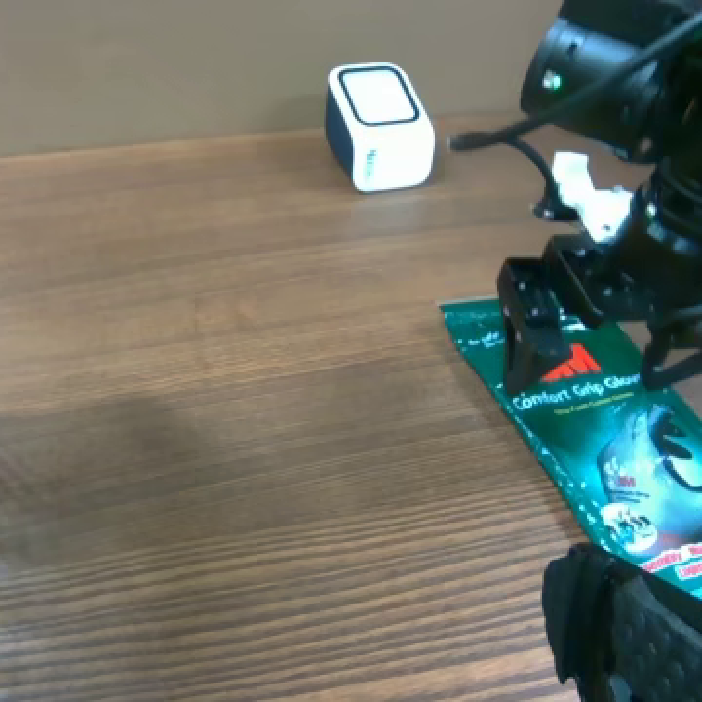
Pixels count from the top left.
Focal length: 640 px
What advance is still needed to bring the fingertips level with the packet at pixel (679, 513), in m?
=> 0.231 m in the pointing direction.
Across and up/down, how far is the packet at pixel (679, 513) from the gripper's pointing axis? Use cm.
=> Go 25.6 cm to the right and 18.5 cm down.
